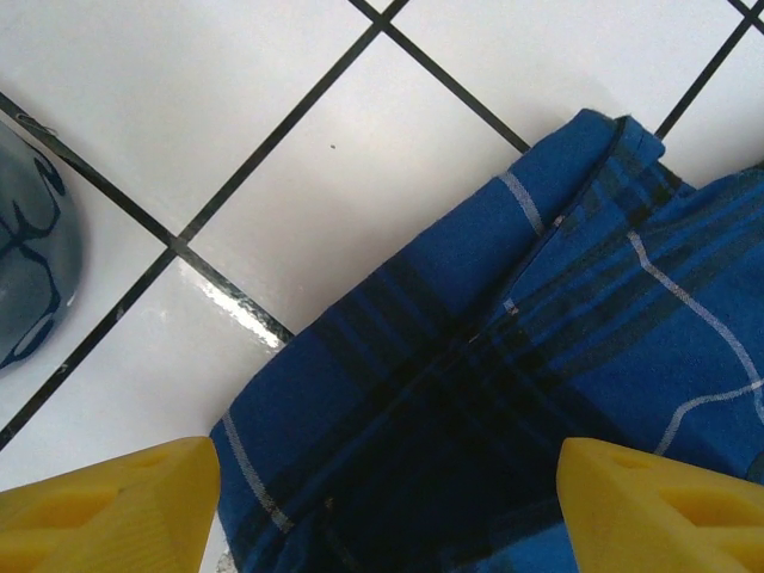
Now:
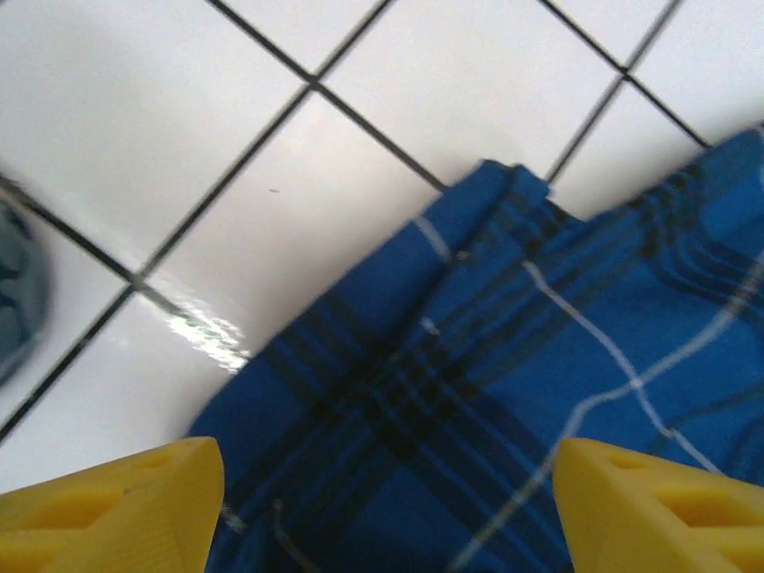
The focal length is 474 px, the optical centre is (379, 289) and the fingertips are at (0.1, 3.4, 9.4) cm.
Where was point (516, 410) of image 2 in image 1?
[607, 407]
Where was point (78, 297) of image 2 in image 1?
[114, 260]
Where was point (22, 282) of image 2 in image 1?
[53, 241]
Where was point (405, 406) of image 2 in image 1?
[475, 395]
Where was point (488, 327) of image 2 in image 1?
[579, 309]
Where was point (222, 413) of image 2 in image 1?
[267, 397]
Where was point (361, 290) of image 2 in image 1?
[434, 257]
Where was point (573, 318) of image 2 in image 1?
[684, 302]
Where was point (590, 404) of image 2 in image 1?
[694, 405]
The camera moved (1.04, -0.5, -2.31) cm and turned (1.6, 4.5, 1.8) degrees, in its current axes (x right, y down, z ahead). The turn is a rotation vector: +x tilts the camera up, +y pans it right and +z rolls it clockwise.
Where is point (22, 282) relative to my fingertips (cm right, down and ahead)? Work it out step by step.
Same point in image 1: (53, 241)
Lens distortion: small
With the camera's turn undone = (53, 241) rotated by (-1.6, -4.5, -1.8) degrees = (-6, 263)
Disparity in x = -6 - 22 = -28 px
Pixels from centre = -6 - 379 = -385 px
Depth = (focal length * move right - pixels from centre * move ahead) / disparity = (474 * 1.04 - (-385) * (-2.31)) / (-28) = (492.96 - 889.35) / (-28) = -396.39 / (-28) = 14.2 cm
Right of the camera: about -10.9 cm
Down from the camera: about -0.2 cm
From the fingertips = (right, down, depth) - fingertips = (-10.9, -0.2, 14.2) - (0.1, 3.4, 9.4) = (-11.0, -3.6, 4.8) cm
Would the fingertips close on that exact spot? no
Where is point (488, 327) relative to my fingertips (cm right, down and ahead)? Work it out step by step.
Same point in image 1: (579, 309)
Lens distortion: small
With the camera's turn undone = (579, 309) rotated by (-1.6, -4.5, -1.8) degrees = (537, 316)
Disparity in x = 537 - 488 = 49 px
Pixels from centre = 537 - 379 = 158 px
Depth = (focal length * move right - pixels from centre * move ahead) / disparity = (474 * 1.04 - 158 * (-2.31)) / 49 = (492.96 - (-364.98)) / 49 = 857.94 / 49 = 17.5 cm
Right of the camera = (x - centre x) * depth / focal length = (488 - 379) * 17.5 / 474 = 4.0 cm
Down from the camera = (y - centre y) * depth / focal length = (327 - 289) * 17.5 / 474 = 1.4 cm
From the fingertips = (right, down, depth) - fingertips = (4.0, 1.4, 17.5) - (0.1, 3.4, 9.4) = (3.9, -2.0, 8.1) cm
Would the fingertips close on that exact spot? no
